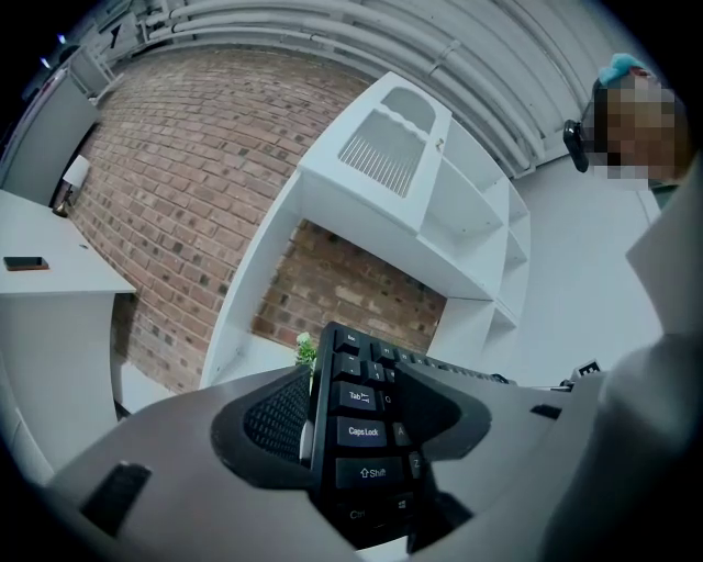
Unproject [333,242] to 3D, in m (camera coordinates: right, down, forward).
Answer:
(-0.069, -0.155, 0.625)

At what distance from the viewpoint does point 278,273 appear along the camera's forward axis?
0.569 metres

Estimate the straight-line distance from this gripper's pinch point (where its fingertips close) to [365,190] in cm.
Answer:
32.2

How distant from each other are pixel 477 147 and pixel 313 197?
2.532 ft

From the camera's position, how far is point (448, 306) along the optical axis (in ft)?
2.170

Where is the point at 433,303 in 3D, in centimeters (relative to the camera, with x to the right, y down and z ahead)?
(40.4, 10.6, 76.2)

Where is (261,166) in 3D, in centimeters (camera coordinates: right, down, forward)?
(-36.2, -47.1, 54.5)

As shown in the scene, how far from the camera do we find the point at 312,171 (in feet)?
0.951

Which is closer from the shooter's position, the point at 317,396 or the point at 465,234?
the point at 317,396

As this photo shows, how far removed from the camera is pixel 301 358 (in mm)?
413

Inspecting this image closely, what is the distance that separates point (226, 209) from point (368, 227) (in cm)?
54.0

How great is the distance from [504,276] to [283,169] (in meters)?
1.157

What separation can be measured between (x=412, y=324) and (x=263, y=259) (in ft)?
2.172

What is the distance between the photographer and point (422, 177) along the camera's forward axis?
0.362 m

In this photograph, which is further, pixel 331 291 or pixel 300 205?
pixel 331 291

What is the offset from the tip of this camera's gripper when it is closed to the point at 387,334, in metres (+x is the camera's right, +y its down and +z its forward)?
(0.148, 0.174, 0.580)

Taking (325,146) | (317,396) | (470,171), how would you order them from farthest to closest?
1. (470,171)
2. (325,146)
3. (317,396)

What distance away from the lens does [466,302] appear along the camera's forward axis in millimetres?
583

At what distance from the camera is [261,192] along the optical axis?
0.548m

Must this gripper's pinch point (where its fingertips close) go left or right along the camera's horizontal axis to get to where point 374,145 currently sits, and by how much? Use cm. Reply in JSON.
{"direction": "right", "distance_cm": 4.8}

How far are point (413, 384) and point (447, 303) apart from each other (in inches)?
28.33

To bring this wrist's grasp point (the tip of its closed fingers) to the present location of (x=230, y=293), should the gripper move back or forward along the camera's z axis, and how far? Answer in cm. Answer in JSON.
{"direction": "forward", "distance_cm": 15.2}

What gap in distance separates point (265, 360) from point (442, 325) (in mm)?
698

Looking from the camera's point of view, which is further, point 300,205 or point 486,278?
point 486,278

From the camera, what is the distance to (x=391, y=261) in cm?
59.3

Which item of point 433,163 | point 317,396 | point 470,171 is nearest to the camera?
point 317,396

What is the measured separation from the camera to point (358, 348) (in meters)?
0.106
